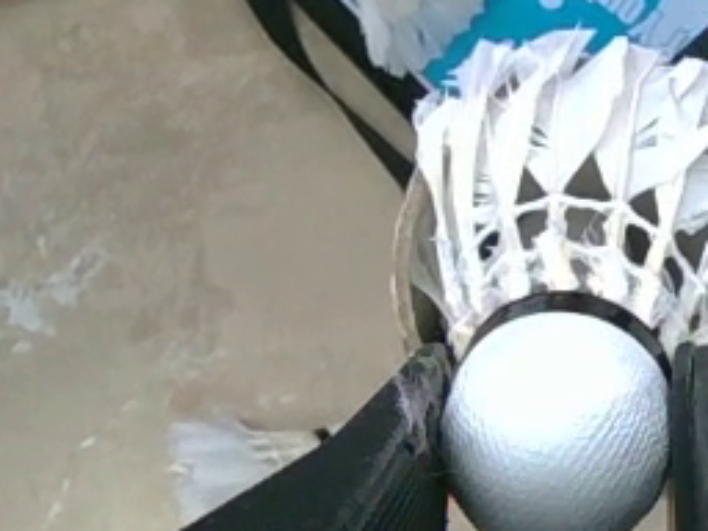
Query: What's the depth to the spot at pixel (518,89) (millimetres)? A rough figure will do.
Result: 177
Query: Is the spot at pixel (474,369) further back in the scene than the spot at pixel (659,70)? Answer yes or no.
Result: no
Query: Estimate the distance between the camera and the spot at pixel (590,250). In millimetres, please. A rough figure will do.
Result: 149
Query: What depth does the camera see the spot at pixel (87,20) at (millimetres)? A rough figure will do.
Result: 619
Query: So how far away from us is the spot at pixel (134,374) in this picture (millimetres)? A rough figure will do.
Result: 575
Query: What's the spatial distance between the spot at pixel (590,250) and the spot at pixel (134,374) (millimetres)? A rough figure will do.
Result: 445
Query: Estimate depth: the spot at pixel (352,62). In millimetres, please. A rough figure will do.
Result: 585
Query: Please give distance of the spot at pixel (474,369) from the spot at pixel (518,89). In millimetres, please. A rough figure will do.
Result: 61
